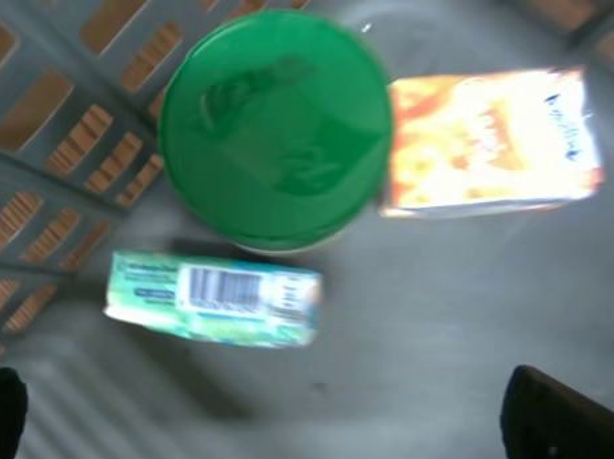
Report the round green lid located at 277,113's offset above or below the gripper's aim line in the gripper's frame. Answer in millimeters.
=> The gripper should go 51 millimeters up.
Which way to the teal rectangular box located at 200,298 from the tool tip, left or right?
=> Left, that's it.
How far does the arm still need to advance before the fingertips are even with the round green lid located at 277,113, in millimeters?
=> 53 millimeters forward.
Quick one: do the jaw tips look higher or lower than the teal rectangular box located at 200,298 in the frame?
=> In the frame, the jaw tips appear lower than the teal rectangular box located at 200,298.
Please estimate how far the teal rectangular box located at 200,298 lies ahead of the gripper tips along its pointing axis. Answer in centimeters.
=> That'd be 6.1 centimeters.
